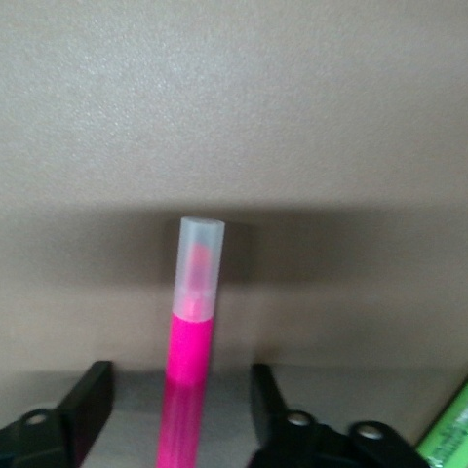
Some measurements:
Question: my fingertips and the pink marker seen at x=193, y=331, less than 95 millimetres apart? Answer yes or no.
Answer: Yes.

